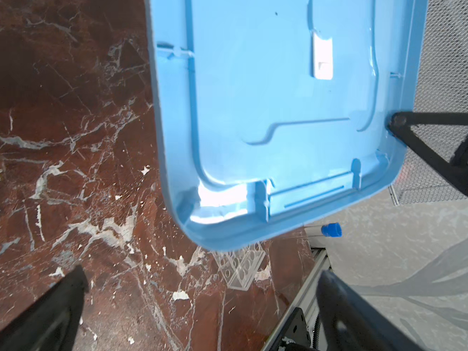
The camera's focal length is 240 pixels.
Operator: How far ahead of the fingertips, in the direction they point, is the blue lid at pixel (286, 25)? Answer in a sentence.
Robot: Depth-wise, along the approach, the blue lid at pixel (286, 25) lies in front of the fingers by 9.3 centimetres.
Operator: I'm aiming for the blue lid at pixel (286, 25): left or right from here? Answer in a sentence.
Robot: The blue lid at pixel (286, 25) lies to the gripper's right.
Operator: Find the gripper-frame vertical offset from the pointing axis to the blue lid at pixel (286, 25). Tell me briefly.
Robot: Move 8.6 centimetres up.
